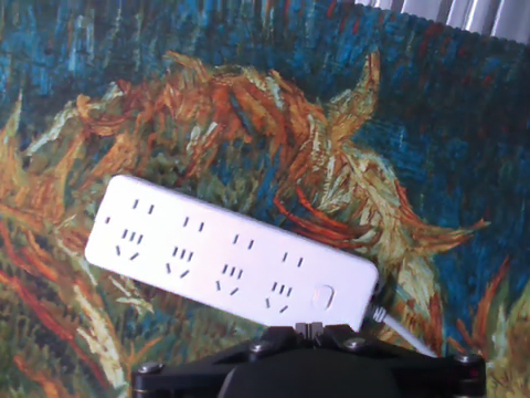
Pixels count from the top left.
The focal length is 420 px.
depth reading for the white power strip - 38.6 cm
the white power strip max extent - 27.2 cm
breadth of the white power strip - 9.0 cm
